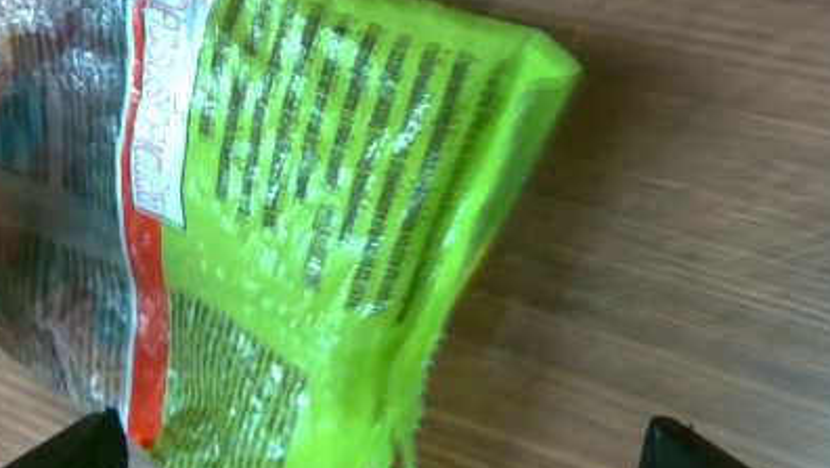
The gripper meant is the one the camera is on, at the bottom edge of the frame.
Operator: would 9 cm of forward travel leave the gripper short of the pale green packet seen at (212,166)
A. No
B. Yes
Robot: A.
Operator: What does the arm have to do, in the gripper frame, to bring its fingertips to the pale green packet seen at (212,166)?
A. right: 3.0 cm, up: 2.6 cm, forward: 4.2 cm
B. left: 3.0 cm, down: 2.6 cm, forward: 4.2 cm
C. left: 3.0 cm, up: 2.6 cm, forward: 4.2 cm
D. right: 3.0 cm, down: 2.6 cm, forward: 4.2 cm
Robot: C.
